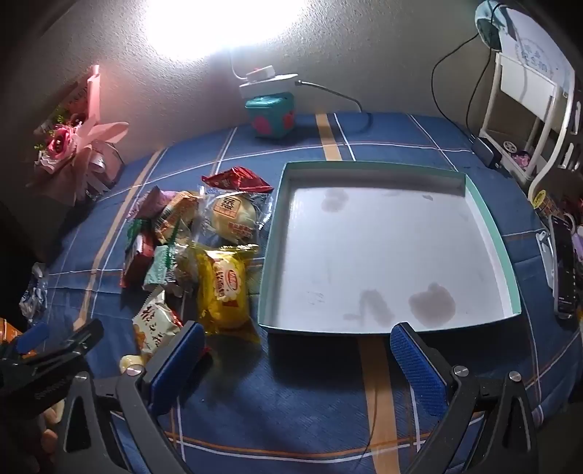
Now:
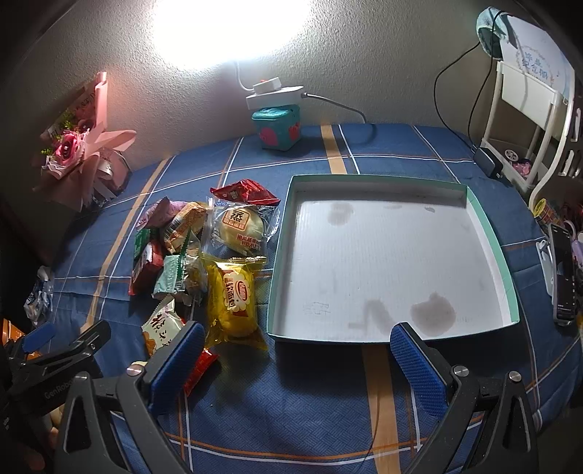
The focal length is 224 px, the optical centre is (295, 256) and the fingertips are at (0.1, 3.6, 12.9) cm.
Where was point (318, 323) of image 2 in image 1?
[312, 313]
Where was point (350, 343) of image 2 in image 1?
[345, 334]
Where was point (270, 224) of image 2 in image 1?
[262, 211]
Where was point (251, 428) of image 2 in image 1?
[244, 424]
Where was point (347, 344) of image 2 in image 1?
[342, 335]
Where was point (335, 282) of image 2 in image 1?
[330, 271]
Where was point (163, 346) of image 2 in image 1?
[154, 340]
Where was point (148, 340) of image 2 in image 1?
[138, 333]
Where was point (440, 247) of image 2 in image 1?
[439, 235]
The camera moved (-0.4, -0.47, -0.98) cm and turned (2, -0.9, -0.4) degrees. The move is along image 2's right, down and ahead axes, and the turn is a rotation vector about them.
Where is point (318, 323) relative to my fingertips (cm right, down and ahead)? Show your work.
Same point in image 1: (312, 313)
Lens distortion: small
Corrected for the turn = (312, 313) rotated by (-2, 0.9, 0.4) degrees = (315, 322)
Parallax in x = 315 - 318 = -3 px, too small to triangulate
Depth ≈ 22.7 cm
Right of the camera ≈ 2.4 cm
Down from the camera ≈ 7.0 cm
Offset = (right, down, depth) - fingertips = (2.4, 7.0, 22.7) - (0.1, 3.6, 12.9) = (2.3, 3.4, 9.8) cm
Would the fingertips close on that exact spot? no
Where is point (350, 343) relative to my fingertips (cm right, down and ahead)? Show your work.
Same point in image 1: (345, 334)
Lens distortion: small
Corrected for the turn = (345, 334) rotated by (-2, 0.9, 0.4) degrees = (349, 344)
Parallax in x = 349 - 350 = -1 px, too small to triangulate
Depth ≈ 19.1 cm
Right of the camera ≈ 5.1 cm
Down from the camera ≈ 8.0 cm
Offset = (right, down, depth) - fingertips = (5.1, 8.0, 19.1) - (0.1, 3.6, 12.9) = (5.0, 4.4, 6.2) cm
Would the fingertips close on that exact spot? no
